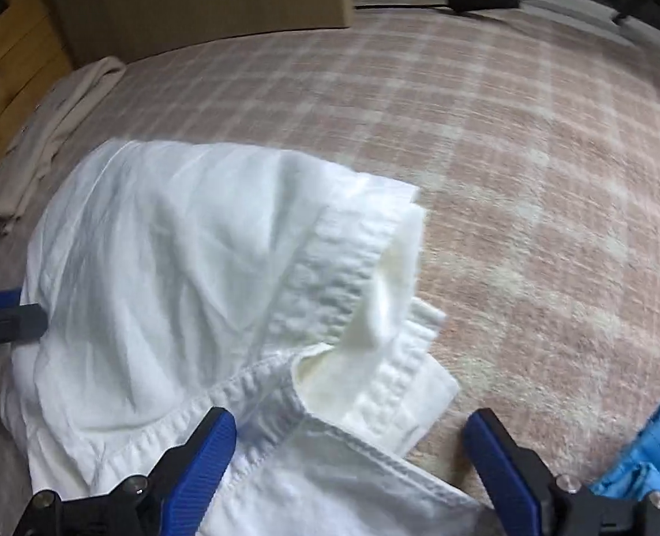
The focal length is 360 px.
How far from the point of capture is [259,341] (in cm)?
12.3

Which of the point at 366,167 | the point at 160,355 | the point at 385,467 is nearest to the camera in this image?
the point at 385,467

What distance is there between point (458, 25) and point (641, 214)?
0.825ft

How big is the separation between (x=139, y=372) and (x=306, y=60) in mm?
291

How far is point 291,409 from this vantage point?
10.6 centimetres

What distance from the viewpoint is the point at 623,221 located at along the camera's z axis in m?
0.143

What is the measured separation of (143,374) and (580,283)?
19.8 centimetres

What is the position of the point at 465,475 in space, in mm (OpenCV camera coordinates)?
(49, 74, 107)

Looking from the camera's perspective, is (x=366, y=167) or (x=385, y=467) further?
(x=366, y=167)

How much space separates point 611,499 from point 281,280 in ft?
0.406

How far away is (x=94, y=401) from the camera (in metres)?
0.127

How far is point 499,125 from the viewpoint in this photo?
195 millimetres

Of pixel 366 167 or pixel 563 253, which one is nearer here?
pixel 563 253

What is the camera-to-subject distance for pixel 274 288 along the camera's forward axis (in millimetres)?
127

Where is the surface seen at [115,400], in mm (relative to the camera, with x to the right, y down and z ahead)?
(-95, 54, 127)

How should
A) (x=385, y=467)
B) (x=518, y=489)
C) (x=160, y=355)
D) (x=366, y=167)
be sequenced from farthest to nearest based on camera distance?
1. (x=366, y=167)
2. (x=160, y=355)
3. (x=385, y=467)
4. (x=518, y=489)

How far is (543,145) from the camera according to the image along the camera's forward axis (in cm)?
18.0

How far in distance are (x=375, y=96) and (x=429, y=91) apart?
0.038 meters

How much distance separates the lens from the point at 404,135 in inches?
8.18

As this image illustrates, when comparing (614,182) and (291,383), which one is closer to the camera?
(291,383)

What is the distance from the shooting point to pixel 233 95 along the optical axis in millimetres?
290

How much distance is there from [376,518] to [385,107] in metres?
0.234

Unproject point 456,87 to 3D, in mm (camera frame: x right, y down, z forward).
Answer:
(87, -132, 222)
